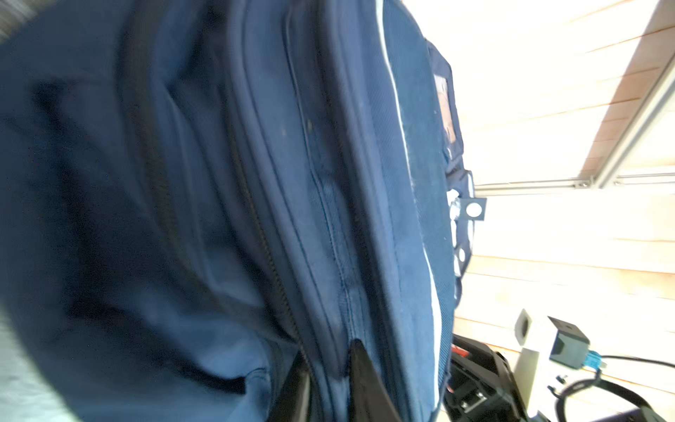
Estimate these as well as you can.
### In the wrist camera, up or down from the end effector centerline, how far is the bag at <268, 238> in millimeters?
49 up

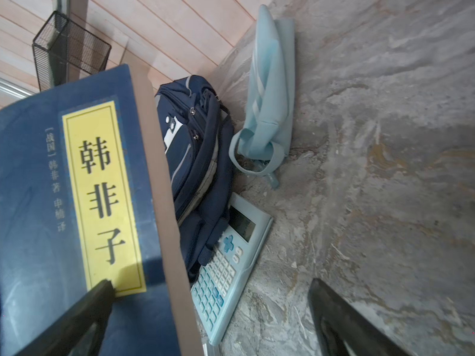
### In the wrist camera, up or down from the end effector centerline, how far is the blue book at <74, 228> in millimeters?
23 up

